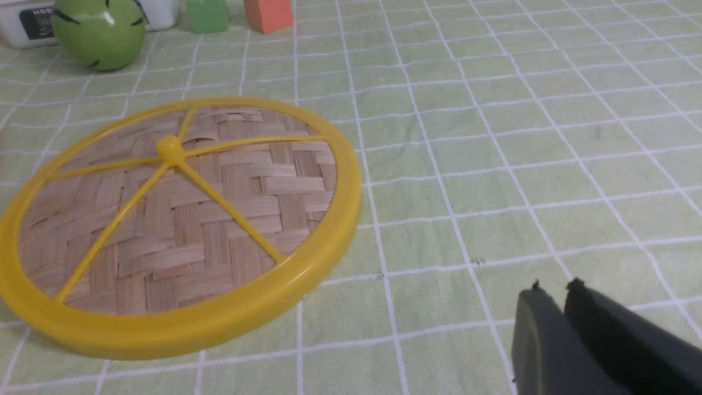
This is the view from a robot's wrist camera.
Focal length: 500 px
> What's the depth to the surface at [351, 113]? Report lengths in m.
0.391 m
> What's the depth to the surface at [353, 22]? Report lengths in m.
0.514 m
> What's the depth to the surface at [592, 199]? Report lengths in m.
0.304 m
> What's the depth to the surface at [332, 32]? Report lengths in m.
0.498 m
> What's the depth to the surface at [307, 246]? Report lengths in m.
0.264 m
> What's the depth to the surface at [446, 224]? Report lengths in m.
0.298 m
